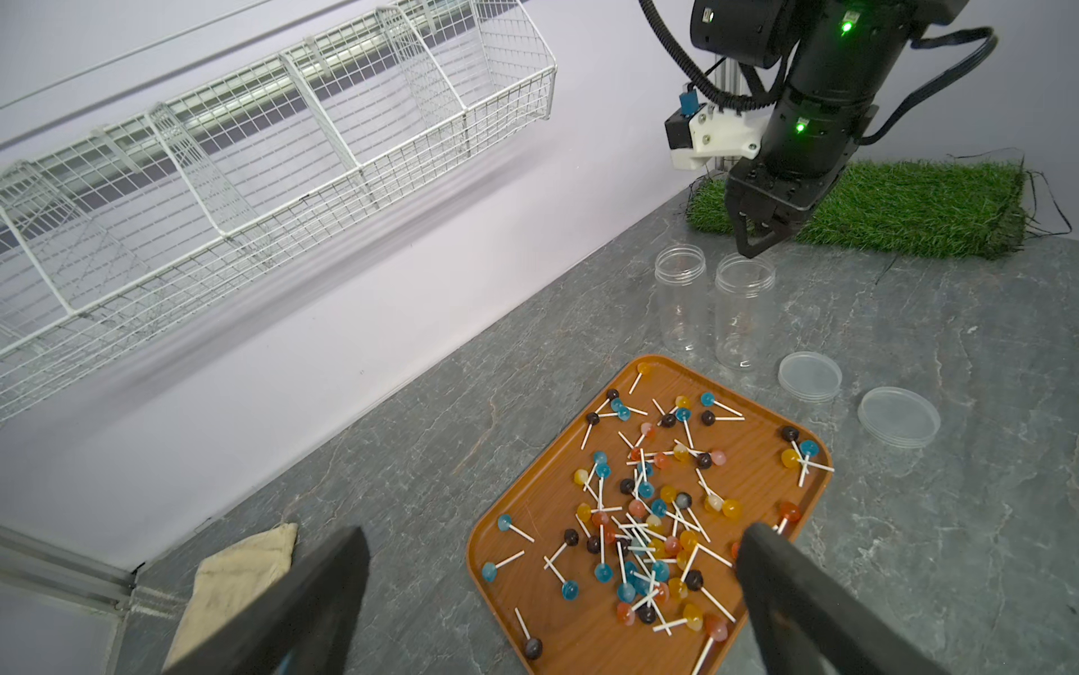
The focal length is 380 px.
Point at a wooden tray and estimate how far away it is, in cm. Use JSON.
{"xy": [590, 643], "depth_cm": 30.3}
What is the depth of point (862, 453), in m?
0.343
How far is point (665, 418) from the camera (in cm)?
41.1
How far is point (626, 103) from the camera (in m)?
0.630
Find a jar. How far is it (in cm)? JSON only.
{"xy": [680, 261], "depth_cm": 42.9}
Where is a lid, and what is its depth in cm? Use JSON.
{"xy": [897, 415], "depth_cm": 35.2}
